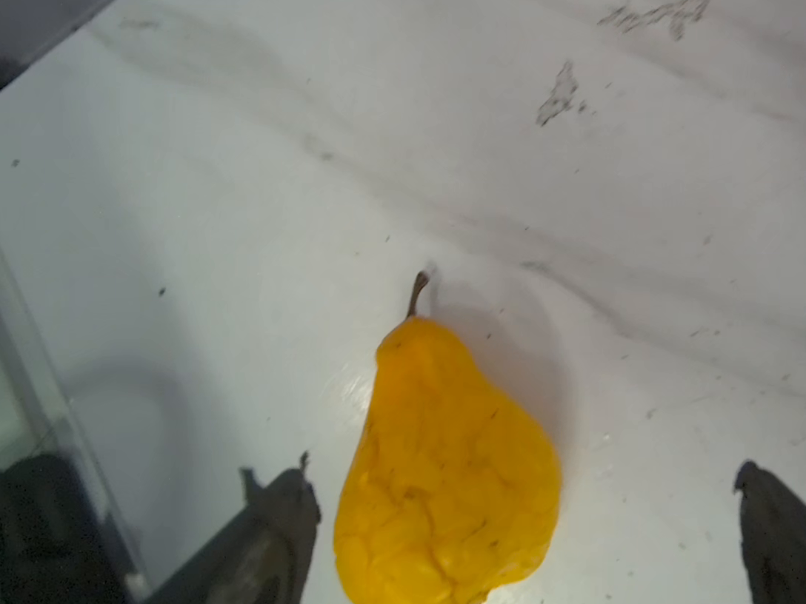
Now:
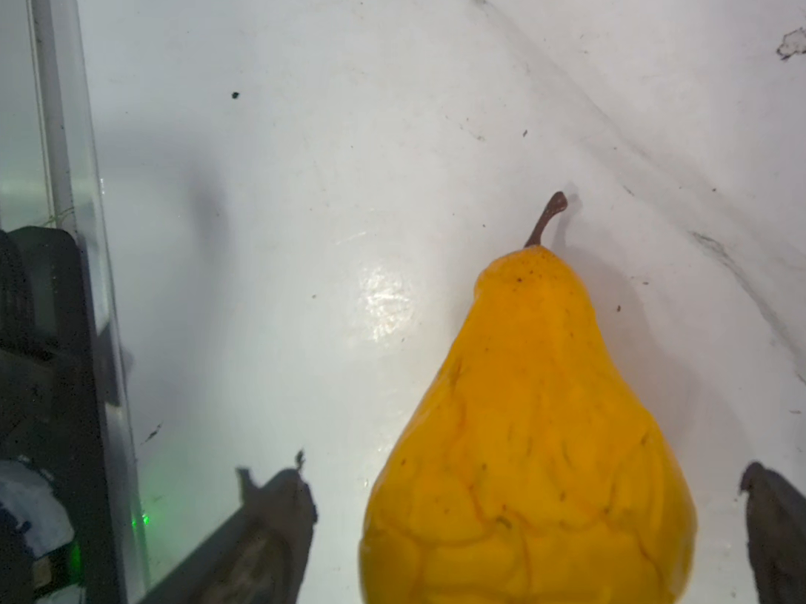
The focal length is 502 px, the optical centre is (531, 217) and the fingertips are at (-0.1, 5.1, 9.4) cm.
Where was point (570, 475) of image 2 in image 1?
[445, 452]
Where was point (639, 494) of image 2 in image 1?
[491, 445]
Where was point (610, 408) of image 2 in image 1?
[470, 402]
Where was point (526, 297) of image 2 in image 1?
[405, 354]
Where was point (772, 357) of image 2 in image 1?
[598, 326]
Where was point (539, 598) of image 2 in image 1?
[443, 534]
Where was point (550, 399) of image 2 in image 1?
[429, 413]
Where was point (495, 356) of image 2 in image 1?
[391, 401]
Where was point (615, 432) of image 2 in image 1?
[473, 415]
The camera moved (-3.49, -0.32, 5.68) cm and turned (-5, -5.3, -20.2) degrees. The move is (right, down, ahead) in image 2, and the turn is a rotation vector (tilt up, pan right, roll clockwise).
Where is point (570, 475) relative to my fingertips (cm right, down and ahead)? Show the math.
In image 1: (445, 452)
Lens distortion: small
Corrected for the turn = (445, 452) rotated by (5, 5.3, 20.2) degrees = (429, 364)
Shift in x = 429 - 570 = -141 px
Pixels from centre = 429 - 531 = -102 px
Depth = (focal length * move right - pixels from centre * move ahead) / shift = (502 * (-3.49) - (-102) * 5.68) / (-141) = (-1751.98 - (-579.36)) / (-141) = -1172.62 / (-141) = 8.3 cm
Right of the camera ≈ 0.6 cm
Down from the camera ≈ 4.0 cm
From the fingertips = (right, down, depth) - fingertips = (0.6, 4.0, 8.3) - (-0.1, 5.1, 9.4) = (0.7, -1.1, -1.1) cm
Between the fingers? maybe
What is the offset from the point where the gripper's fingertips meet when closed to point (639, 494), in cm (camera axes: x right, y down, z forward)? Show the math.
In image 1: (491, 445)
Lens distortion: small
Corrected for the turn = (491, 445) rotated by (5, 5.3, 20.2) degrees = (472, 375)
Shift in x = 472 - 639 = -167 px
Pixels from centre = 472 - 531 = -59 px
Depth = (focal length * move right - pixels from centre * move ahead) / shift = (502 * (-3.49) - (-59) * 5.68) / (-167) = (-1751.98 - (-335.12)) / (-167) = -1416.86 / (-167) = 8.5 cm
Right of the camera ≈ 1.8 cm
Down from the camera ≈ 4.4 cm
From the fingertips = (right, down, depth) - fingertips = (1.8, 4.4, 8.5) - (-0.1, 5.1, 9.4) = (1.9, -0.7, -0.9) cm
Between the fingers? maybe
